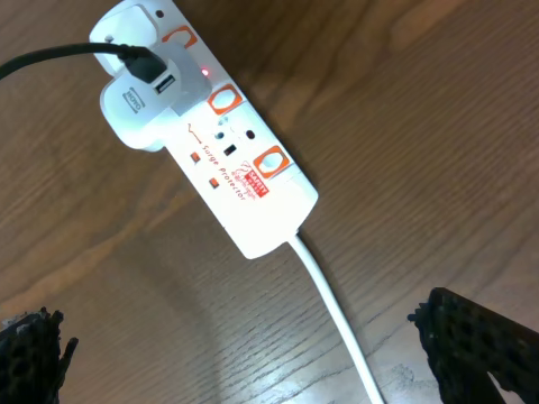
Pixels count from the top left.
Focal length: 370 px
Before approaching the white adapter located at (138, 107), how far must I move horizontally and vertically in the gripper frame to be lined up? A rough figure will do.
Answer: Left: 6 centimetres / up: 3 centimetres.
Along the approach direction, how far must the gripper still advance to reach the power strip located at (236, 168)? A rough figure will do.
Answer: 16 centimetres.
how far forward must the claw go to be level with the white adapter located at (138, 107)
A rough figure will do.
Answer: 16 centimetres.
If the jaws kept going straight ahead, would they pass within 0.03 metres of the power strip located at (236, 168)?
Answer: Yep.
